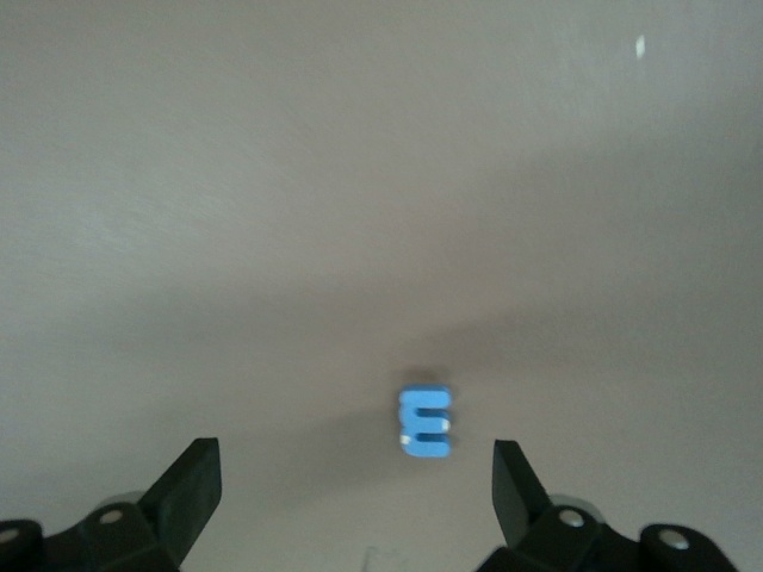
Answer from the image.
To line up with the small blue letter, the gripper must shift right.
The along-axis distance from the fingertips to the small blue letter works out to 6.6 cm.
